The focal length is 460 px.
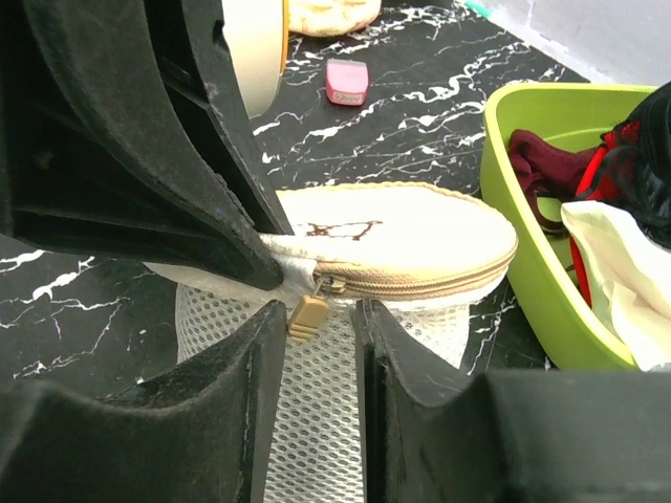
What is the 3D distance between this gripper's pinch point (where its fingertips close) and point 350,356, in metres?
0.022

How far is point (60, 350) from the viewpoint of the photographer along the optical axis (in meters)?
0.281

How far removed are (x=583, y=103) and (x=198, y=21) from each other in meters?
0.405

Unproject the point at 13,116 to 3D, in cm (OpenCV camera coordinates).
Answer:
(-5.7, -2.4, 8.1)

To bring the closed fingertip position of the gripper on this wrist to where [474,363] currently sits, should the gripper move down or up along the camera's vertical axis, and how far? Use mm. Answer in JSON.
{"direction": "down", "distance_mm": 58}

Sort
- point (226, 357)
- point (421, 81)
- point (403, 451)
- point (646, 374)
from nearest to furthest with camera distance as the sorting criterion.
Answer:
point (646, 374)
point (403, 451)
point (226, 357)
point (421, 81)

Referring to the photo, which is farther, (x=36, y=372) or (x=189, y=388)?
(x=36, y=372)

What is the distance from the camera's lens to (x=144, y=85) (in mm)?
82

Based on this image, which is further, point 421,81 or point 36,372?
point 421,81

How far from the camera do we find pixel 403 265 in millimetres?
144

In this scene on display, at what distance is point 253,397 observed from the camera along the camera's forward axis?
95 millimetres

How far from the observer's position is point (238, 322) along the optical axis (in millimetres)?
171

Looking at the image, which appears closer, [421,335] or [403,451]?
[403,451]

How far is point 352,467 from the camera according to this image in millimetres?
177

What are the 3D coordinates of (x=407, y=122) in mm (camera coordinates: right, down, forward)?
(73, -132, 463)

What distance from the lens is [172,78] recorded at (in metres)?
0.103

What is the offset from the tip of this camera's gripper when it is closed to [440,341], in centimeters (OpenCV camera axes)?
(4.4, 1.4, 1.5)

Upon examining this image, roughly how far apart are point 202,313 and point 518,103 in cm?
33.0

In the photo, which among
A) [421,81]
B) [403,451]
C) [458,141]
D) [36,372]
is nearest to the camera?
[403,451]

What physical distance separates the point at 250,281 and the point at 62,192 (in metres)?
0.058

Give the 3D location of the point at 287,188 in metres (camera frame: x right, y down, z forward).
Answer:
(-0.040, -0.054, 0.387)

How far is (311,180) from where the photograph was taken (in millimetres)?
396

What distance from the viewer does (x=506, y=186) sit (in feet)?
0.992

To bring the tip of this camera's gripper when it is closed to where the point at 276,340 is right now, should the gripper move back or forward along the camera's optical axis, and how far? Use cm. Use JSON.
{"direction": "back", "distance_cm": 1.9}

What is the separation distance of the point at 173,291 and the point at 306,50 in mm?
341

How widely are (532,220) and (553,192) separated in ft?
0.497

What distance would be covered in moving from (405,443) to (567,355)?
261 millimetres
